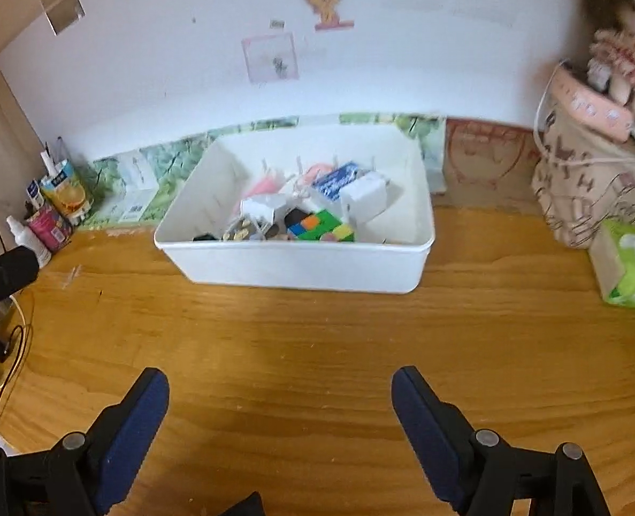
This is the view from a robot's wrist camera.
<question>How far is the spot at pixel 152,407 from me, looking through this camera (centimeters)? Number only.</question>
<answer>9.0</answer>
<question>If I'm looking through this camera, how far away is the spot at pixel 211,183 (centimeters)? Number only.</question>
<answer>48.1</answer>
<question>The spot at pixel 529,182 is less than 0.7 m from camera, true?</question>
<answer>yes</answer>
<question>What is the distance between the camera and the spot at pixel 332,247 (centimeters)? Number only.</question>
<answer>31.1</answer>
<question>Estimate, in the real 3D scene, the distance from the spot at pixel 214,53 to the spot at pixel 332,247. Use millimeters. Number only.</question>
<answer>332</answer>
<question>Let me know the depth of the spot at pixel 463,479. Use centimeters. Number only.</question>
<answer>6.1</answer>
